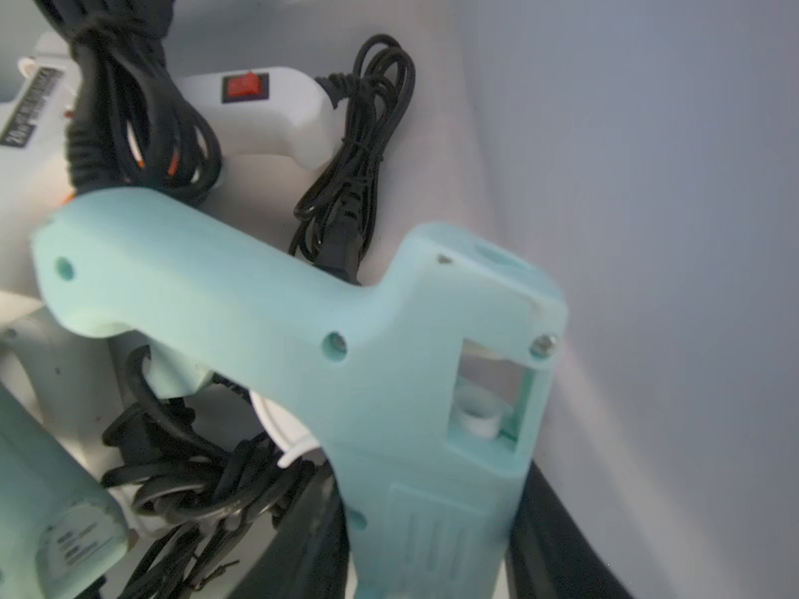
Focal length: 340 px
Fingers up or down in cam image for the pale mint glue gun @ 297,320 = up
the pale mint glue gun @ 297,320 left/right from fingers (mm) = left: 27
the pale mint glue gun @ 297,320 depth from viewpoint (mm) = 65
